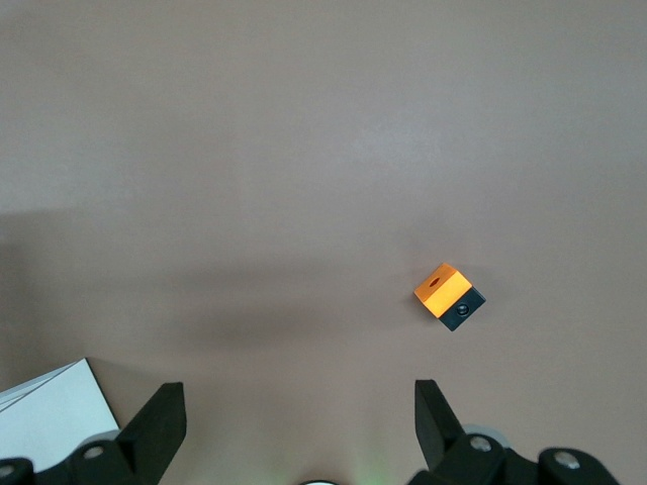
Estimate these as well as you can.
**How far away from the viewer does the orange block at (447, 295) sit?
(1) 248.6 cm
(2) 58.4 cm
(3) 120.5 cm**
2

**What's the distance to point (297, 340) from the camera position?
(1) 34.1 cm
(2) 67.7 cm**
2

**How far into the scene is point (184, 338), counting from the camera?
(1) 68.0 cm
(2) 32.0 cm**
1

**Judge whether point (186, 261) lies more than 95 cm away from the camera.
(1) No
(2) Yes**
1

